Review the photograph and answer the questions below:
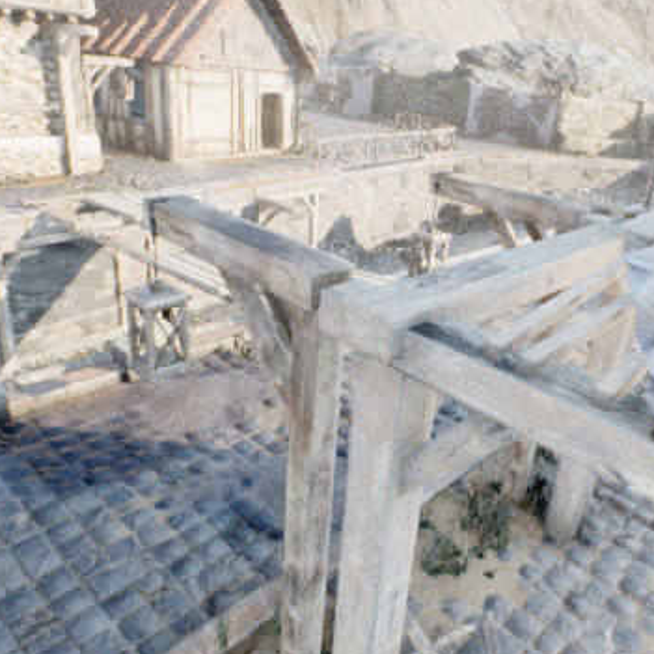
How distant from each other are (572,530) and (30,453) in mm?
5218

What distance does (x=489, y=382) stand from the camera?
80.8 inches

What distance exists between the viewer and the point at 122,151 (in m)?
21.0

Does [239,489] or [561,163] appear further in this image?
[561,163]

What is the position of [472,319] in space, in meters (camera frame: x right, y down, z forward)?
(0.67, -0.04, 2.62)

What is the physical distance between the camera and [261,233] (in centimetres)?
321

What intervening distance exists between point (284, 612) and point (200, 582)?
1354 millimetres

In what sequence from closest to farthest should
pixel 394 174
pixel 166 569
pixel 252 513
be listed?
pixel 166 569, pixel 252 513, pixel 394 174

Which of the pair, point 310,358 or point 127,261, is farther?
point 127,261

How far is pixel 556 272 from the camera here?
307 centimetres

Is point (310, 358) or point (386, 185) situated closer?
point (310, 358)

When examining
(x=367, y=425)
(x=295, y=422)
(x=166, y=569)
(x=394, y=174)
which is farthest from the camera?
(x=394, y=174)

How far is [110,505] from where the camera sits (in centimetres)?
571

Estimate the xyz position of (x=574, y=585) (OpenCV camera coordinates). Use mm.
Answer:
(2114, 2192, 4849)

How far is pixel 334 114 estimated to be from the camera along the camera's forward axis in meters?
39.3

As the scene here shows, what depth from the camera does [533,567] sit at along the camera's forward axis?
5.03 metres

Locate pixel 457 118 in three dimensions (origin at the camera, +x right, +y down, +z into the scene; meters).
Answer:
(8.13, -12.86, 35.38)

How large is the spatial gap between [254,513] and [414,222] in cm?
2209

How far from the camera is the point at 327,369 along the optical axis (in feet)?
9.91

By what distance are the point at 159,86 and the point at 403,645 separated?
18593mm

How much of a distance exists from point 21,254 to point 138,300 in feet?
35.8

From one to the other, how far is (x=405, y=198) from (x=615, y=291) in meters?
21.5

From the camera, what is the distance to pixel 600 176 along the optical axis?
99.4ft
